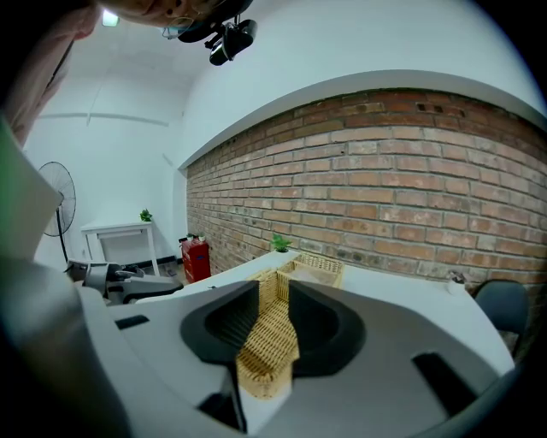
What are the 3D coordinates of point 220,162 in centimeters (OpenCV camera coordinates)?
(-43.3, -44.2, 97.3)

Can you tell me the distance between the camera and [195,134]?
3.313 ft

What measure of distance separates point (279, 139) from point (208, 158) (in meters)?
0.87

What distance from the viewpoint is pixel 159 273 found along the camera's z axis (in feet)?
4.14

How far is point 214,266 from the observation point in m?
1.16

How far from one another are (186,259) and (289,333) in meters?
1.37

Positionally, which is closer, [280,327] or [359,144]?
[280,327]

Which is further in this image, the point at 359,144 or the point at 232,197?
the point at 232,197

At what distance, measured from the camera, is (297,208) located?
0.57 meters

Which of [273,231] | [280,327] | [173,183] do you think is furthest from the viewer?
[173,183]

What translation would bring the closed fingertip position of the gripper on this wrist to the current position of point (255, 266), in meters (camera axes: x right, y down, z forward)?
(-0.052, 0.123, 0.323)

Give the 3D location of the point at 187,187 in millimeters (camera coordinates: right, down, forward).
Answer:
(-1180, -390, 1578)

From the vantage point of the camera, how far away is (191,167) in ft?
4.77

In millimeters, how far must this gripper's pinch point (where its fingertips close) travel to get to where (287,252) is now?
370

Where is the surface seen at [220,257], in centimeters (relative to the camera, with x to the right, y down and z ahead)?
(-46.0, 35.9, 105.2)

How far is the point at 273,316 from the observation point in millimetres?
218

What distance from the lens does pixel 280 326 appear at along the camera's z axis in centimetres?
19.4

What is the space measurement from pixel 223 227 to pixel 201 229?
510mm

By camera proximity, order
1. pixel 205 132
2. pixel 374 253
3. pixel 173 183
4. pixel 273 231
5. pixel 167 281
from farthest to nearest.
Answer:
pixel 173 183 → pixel 205 132 → pixel 273 231 → pixel 374 253 → pixel 167 281

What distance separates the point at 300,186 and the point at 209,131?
2.672ft

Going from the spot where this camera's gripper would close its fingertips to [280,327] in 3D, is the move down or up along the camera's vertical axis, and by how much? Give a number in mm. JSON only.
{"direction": "down", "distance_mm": 151}

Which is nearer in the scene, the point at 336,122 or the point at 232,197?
the point at 336,122

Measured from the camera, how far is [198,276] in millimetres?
1127

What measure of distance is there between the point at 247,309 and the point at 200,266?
133.4 centimetres

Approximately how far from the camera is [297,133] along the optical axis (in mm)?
536

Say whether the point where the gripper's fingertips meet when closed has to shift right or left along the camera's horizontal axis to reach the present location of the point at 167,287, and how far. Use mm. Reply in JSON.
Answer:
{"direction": "left", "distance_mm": 139}

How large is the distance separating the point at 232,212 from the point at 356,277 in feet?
2.65
